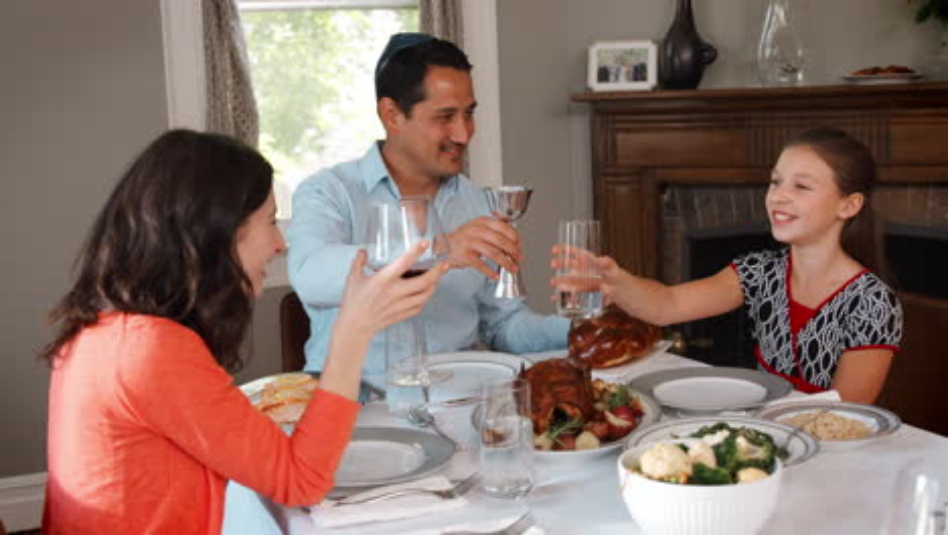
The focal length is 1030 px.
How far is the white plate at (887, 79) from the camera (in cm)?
348.6
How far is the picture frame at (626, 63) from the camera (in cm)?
382.6
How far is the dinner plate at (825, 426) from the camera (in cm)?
155.0
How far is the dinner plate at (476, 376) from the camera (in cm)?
193.5
